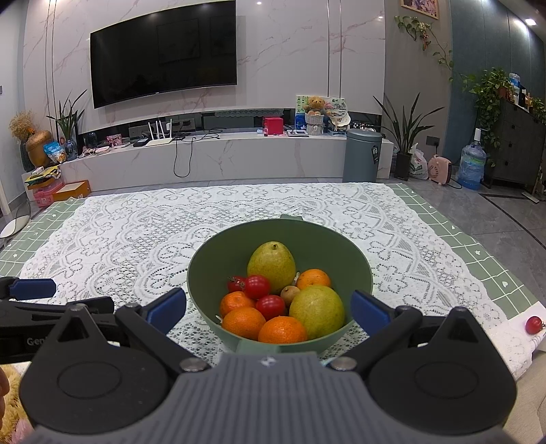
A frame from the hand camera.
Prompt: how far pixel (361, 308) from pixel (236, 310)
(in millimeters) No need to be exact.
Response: About 163 millimetres.

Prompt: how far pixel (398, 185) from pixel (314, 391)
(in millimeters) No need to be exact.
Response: About 756 millimetres.

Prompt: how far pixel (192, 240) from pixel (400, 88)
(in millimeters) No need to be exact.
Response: About 2177 millimetres.

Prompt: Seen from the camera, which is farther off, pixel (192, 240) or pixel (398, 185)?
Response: Pixel (398, 185) is further.

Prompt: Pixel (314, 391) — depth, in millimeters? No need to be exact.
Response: 46 millimetres, roughly.

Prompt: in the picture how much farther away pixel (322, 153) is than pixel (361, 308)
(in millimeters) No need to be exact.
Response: It's 1650 millimetres farther away.

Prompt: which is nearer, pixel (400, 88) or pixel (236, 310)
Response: It looks like pixel (236, 310) is nearer.

